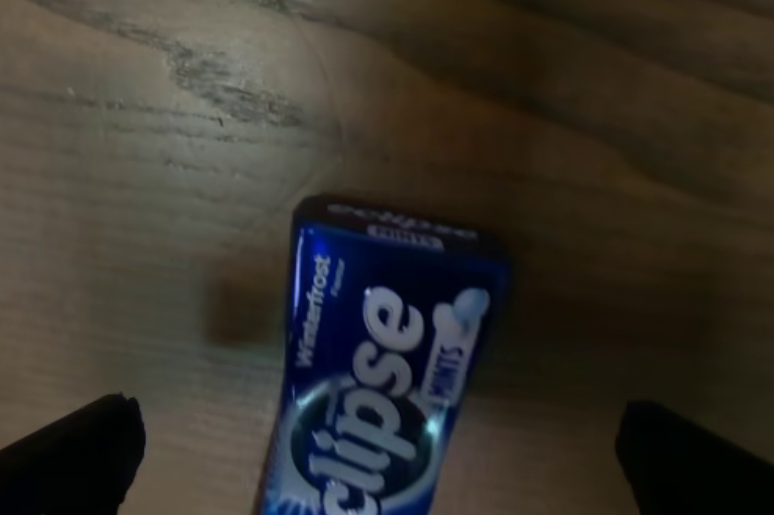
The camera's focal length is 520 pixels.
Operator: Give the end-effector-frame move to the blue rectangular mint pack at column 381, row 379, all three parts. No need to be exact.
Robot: Go 1 mm left, 8 mm up and 3 mm back.
